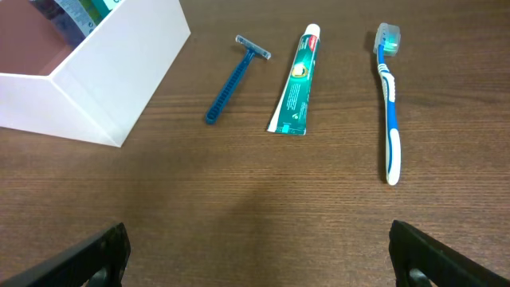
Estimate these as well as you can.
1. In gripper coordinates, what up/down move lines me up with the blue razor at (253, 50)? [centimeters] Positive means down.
-4.3
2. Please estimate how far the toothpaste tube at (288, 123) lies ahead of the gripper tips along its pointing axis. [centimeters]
15.2
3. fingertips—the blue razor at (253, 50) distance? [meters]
0.253
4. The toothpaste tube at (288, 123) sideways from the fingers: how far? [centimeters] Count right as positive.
3.1
